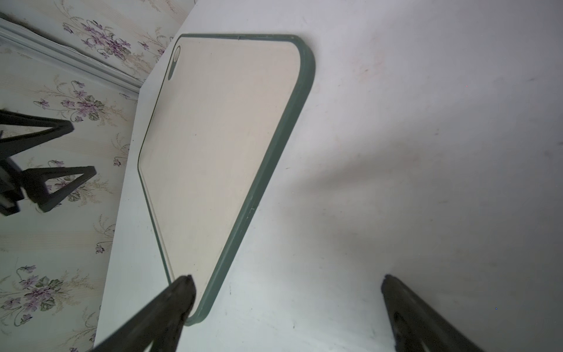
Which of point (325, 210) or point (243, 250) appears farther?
point (243, 250)

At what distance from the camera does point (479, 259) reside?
77 millimetres

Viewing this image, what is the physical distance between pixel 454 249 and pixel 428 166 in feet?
0.114

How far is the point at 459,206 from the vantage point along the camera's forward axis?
0.275 feet

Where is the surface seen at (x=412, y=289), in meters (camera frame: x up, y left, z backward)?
(-0.048, -0.060, -0.090)

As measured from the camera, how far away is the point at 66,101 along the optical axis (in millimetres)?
544

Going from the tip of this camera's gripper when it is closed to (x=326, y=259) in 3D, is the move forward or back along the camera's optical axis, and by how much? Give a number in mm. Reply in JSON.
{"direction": "forward", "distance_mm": 22}

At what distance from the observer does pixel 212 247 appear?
7.62 inches

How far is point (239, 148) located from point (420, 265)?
157mm

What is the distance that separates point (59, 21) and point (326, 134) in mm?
747

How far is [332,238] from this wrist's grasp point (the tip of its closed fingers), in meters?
0.041

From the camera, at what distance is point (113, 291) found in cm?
40.5

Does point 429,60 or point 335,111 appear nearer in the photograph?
point 429,60

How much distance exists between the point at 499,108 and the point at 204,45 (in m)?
0.358

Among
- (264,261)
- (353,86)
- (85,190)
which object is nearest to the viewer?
(353,86)

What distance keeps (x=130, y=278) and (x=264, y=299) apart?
34.5 centimetres

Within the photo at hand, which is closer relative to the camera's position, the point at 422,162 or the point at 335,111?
the point at 422,162

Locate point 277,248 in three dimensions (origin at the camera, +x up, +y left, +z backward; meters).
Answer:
(-0.049, 0.002, -0.142)

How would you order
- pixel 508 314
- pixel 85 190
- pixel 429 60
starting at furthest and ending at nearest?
pixel 85 190 → pixel 429 60 → pixel 508 314

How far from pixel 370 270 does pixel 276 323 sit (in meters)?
0.075

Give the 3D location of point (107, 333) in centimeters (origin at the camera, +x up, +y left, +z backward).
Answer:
(-28.4, 33.5, -38.0)

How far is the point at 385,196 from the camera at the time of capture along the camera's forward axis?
0.103 m

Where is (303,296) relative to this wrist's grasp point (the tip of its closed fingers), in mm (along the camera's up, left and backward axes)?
(-20, -13, -28)

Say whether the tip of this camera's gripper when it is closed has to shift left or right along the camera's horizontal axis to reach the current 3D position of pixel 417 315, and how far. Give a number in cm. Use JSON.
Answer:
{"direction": "right", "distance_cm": 4.8}

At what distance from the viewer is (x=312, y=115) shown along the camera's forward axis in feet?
0.460

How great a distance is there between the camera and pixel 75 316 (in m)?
0.482

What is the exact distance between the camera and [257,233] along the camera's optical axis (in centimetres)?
15.7
